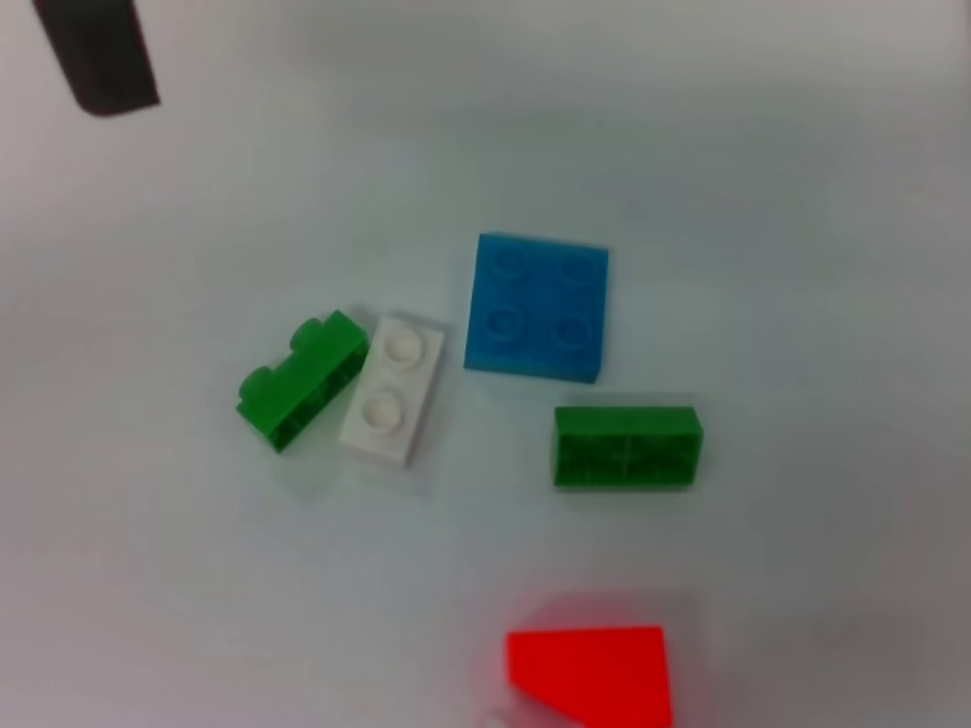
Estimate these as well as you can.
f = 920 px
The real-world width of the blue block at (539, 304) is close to 3.1 centimeters.
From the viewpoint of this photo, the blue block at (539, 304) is 21.4 centimeters away.
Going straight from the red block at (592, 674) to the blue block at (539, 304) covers 8.2 centimeters.
